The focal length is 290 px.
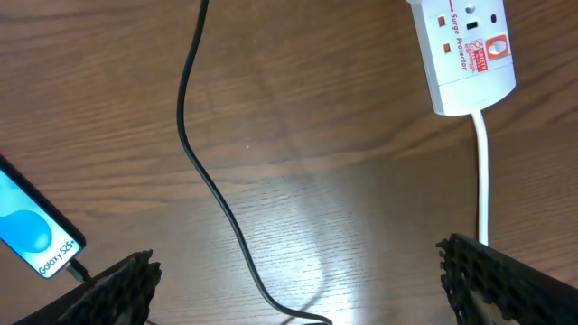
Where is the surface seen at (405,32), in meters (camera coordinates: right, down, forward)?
(0.110, -0.119, 0.268)

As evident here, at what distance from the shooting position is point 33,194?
332mm

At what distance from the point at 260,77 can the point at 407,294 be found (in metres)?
0.286

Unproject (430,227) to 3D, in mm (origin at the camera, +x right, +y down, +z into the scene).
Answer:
(152, 71, 308)

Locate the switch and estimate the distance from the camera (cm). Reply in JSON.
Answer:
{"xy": [441, 21], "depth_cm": 24.2}

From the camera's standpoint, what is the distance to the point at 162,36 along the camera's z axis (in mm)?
286

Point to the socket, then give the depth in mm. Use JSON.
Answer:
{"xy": [465, 45], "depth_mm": 244}

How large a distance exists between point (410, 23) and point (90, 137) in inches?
13.58

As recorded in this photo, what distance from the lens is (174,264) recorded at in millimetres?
343

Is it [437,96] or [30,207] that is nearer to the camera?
[437,96]

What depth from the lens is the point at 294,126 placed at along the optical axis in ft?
0.970

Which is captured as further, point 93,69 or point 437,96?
point 93,69

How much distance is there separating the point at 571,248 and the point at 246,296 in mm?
352

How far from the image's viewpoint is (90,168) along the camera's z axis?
324 millimetres

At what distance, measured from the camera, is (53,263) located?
0.346m

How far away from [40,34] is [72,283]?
0.290 meters

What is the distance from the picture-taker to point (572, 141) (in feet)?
0.911

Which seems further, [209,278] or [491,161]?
[209,278]

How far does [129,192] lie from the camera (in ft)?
1.072
